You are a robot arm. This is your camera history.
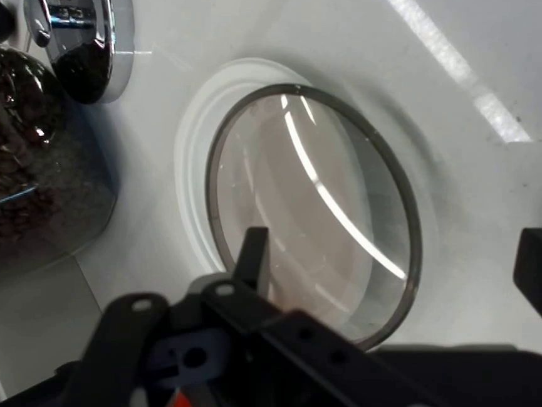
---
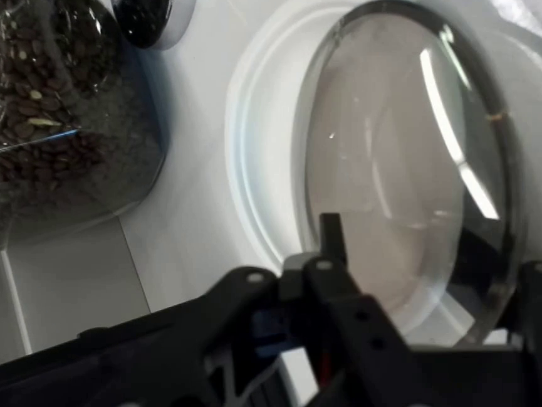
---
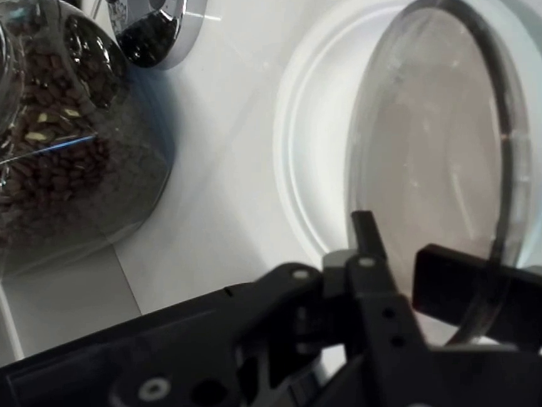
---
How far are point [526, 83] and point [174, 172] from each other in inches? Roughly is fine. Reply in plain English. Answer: The distance is about 11 inches.
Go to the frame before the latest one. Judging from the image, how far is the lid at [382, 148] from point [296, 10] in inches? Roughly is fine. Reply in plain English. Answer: The distance is about 3 inches.
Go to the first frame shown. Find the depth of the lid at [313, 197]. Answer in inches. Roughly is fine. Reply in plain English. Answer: That's 9 inches.
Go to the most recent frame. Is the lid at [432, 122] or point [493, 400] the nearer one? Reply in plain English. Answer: It looks like point [493, 400] is nearer.
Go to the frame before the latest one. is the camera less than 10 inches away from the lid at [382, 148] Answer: yes
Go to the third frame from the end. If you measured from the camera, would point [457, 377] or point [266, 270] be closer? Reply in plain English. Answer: Point [457, 377] is nearer.
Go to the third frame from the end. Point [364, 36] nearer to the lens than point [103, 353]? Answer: no
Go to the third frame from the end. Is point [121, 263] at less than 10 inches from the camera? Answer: no
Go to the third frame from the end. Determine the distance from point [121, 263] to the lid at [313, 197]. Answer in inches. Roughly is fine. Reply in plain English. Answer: Best guess: 10 inches.
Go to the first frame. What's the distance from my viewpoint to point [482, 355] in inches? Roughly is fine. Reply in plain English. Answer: The camera is 4 inches from point [482, 355].
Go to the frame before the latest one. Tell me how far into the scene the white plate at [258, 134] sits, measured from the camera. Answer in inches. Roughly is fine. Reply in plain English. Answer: Its depth is about 10 inches.
